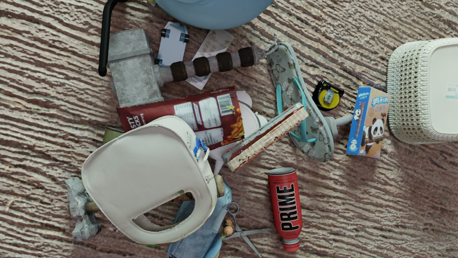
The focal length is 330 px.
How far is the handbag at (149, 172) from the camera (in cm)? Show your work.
Edge pixels: (101, 211), (208, 149)
Physical size ≈ 20.8 cm
Size in the image = √((208 − 101)² + (211 − 149)²) = 124 px
Distance = focal length × physical size ÷ size in the image = 330 × 20.8 ÷ 124 = 55.4 cm
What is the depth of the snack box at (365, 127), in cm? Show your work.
Edge pixels: (374, 88), (361, 155)
Physical size ≈ 15.5 cm
Size in the image = √((374 − 361)² + (155 − 88)²) = 68 px
Distance = focal length × physical size ÷ size in the image = 330 × 15.5 ÷ 68 = 75.2 cm
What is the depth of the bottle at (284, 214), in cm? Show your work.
Edge pixels: (280, 167), (292, 251)
Physical size ≈ 18.5 cm
Size in the image = √((292 − 280)² + (251 − 167)²) = 85 px
Distance = focal length × physical size ÷ size in the image = 330 × 18.5 ÷ 85 = 71.8 cm
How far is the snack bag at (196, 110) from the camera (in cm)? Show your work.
Edge pixels: (124, 131), (240, 110)
Physical size ≈ 21.1 cm
Size in the image = √((240 − 124)² + (131 − 110)²) = 118 px
Distance = focal length × physical size ÷ size in the image = 330 × 21.1 ÷ 118 = 59.0 cm
